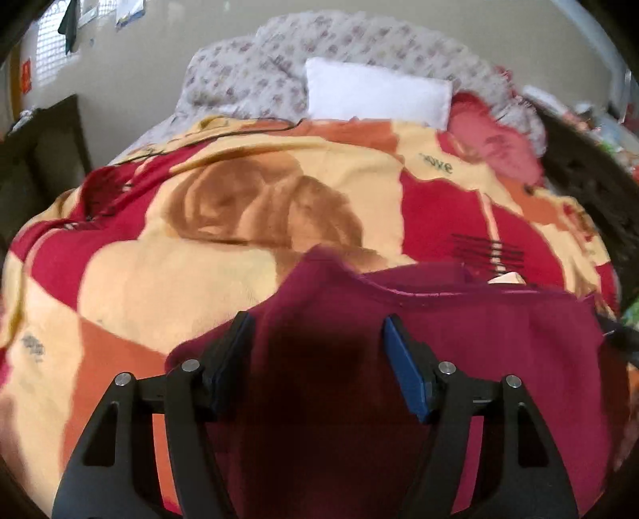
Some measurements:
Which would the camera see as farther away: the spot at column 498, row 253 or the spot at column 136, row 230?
the spot at column 498, row 253
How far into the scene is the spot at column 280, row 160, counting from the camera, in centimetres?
approximately 22.5 centimeters
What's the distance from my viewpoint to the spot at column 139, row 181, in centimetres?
approximately 24.9 centimeters
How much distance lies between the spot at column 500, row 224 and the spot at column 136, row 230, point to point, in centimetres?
approximately 41.8 centimeters
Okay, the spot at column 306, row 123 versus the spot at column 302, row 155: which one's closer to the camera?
the spot at column 302, row 155
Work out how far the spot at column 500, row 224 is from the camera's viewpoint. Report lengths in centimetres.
approximately 25.7 centimeters
